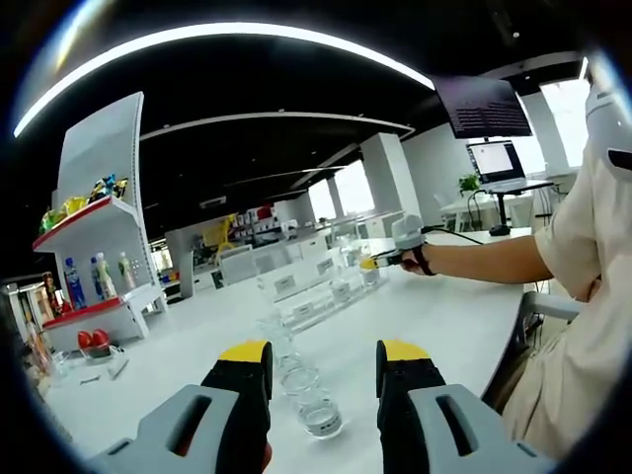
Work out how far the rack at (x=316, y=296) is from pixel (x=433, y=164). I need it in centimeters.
536
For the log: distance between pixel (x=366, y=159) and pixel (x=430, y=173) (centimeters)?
172
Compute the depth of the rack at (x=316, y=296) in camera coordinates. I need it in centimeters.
47
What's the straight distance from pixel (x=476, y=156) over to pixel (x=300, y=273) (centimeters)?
99
